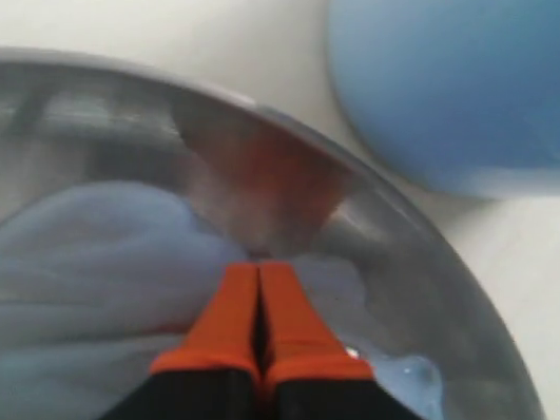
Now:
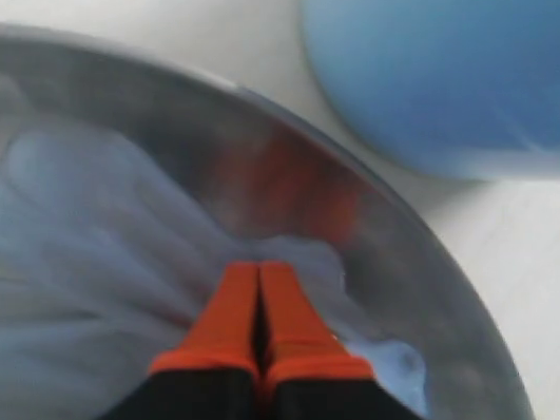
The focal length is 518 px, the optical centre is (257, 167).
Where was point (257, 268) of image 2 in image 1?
on the gripper
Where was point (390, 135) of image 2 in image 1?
[417, 153]
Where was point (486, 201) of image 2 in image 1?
[498, 216]
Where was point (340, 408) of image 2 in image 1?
on the gripper
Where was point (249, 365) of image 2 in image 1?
on the gripper
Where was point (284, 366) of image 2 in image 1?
on the gripper
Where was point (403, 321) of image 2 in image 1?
[427, 330]
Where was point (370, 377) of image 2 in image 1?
on the gripper
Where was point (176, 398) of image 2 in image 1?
on the gripper
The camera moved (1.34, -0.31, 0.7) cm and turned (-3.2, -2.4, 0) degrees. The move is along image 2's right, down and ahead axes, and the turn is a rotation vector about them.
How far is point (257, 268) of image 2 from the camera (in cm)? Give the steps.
In image 1: it moves with the camera, so can't triangulate
Estimated depth ≈ 11.1 cm
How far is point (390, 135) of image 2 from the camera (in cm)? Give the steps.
In image 1: (417, 153)
Lens distortion: small
Without the rotation = (417, 153) rotated by (3.2, 2.4, 0) degrees = (442, 124)
Shift in x = 442 - 390 = 52 px
Pixels from centre = 442 - 257 = 185 px
Depth = (focal length · move right - pixels from centre · move ahead) / shift = (518 · 1.34 - 185 · 0.7) / 52 = (694.12 - 129.5) / 52 = 564.62 / 52 = 10.9 cm
